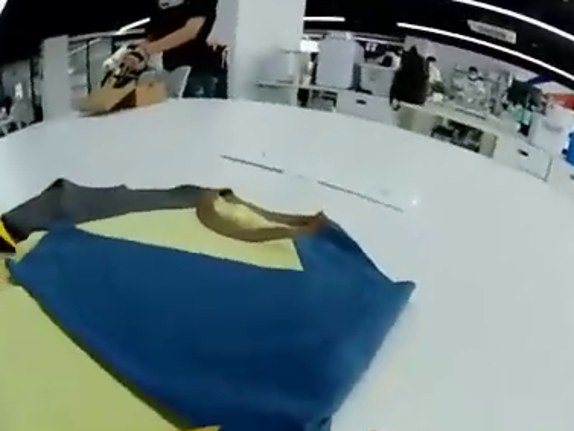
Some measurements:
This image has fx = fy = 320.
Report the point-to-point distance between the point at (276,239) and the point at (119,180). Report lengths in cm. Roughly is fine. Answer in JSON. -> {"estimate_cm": 27}
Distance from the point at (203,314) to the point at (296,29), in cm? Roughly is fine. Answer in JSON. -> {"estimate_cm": 363}
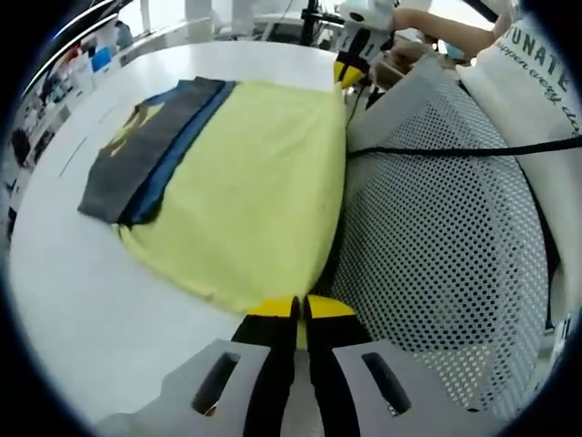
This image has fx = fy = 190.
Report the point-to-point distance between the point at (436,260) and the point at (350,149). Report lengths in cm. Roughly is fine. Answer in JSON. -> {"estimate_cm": 17}
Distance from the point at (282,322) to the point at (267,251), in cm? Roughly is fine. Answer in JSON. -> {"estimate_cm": 10}
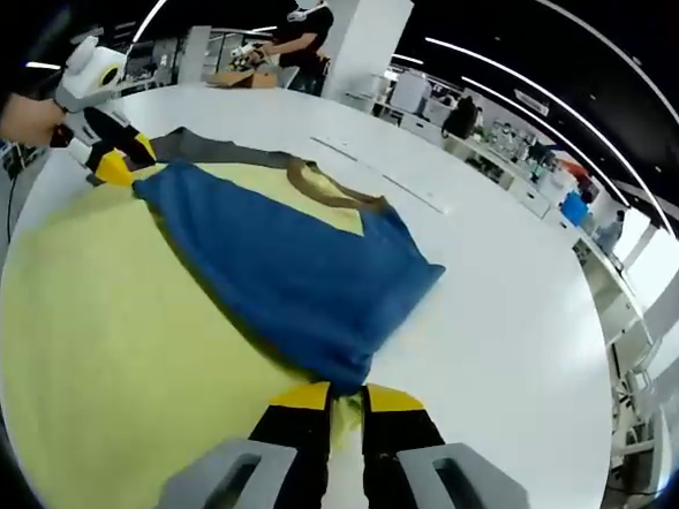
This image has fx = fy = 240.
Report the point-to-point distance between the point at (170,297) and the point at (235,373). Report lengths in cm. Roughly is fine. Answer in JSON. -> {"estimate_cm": 7}
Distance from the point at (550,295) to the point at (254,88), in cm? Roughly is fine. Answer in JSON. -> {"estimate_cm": 136}
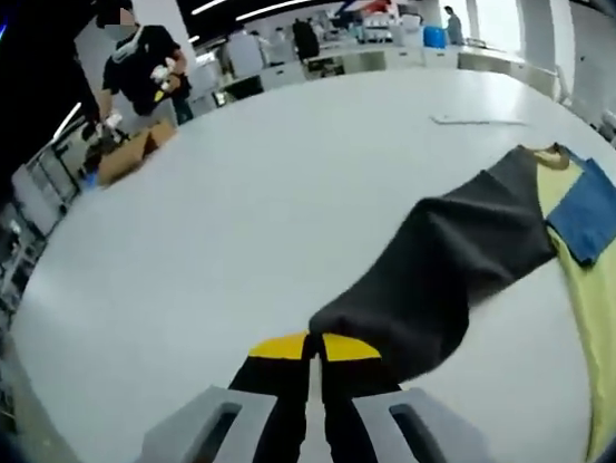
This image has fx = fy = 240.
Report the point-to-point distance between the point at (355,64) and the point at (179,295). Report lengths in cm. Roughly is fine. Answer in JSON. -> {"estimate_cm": 478}
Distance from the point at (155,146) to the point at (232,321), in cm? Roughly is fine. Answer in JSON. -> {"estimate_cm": 84}
